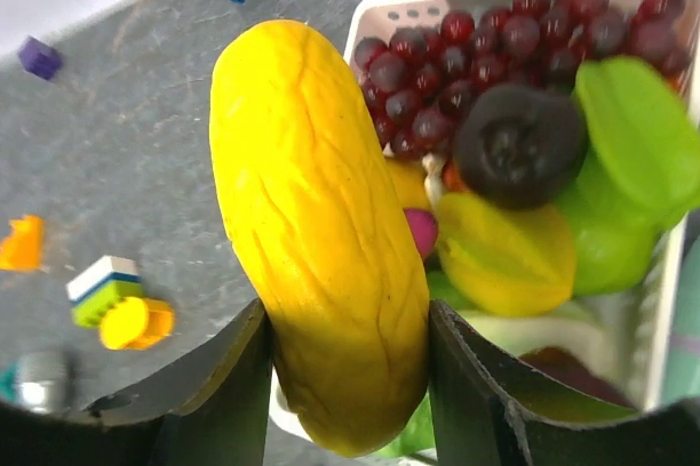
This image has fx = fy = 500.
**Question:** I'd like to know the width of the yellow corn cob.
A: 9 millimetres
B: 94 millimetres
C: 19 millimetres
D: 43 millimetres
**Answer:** D

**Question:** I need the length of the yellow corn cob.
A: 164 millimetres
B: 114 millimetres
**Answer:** B

